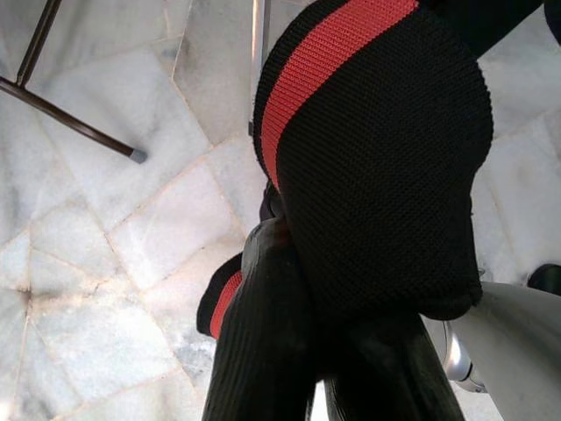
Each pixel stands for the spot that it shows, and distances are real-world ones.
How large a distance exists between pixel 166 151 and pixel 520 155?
666 mm

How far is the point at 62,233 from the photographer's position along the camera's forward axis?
0.731 metres

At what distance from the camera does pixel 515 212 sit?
633mm

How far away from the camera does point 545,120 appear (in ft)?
2.099

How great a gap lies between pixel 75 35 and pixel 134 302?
569mm

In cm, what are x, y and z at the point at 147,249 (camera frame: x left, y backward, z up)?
(26.8, -70.1, -8.6)

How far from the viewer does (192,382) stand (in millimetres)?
683

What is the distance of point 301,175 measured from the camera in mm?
66

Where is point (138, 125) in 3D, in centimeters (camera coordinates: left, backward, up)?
(29.3, -71.6, 16.2)

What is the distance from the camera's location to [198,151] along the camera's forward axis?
27.33 inches

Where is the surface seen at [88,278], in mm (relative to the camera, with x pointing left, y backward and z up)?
(398, -721, -148)

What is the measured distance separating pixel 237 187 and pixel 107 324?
38.5 centimetres

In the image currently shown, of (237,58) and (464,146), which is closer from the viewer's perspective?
(464,146)

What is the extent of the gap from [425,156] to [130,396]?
2.686 ft

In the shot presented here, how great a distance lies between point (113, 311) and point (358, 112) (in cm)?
77.5

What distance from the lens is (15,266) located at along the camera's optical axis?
2.444 feet

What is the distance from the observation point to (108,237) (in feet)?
2.346

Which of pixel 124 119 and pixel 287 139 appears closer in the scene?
pixel 287 139

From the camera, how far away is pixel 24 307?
740 mm

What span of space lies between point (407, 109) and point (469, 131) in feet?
0.043

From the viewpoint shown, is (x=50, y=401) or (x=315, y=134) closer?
(x=315, y=134)
